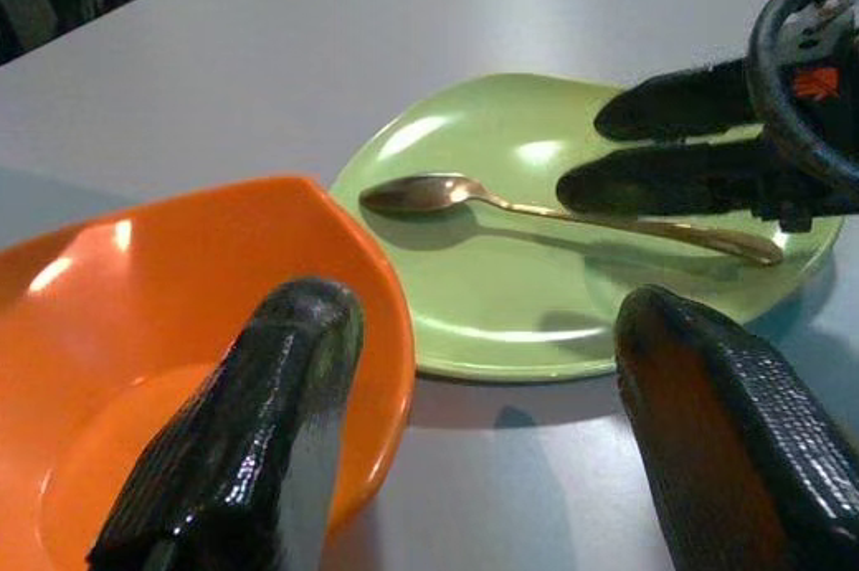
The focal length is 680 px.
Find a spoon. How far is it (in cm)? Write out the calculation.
Pixel: (420, 193)
Opposite edges: (371, 186), (771, 241)
Size in pixels = sqrt((771 - 371)^2 + (241 - 186)^2) = 404 px
Physical size: about 17.4 cm
Distance = focal length * physical size / size in pixels = 680 * 17.4 / 404 = 29.3 cm
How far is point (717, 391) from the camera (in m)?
0.07
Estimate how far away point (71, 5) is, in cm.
92.7
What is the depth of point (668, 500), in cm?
8.5
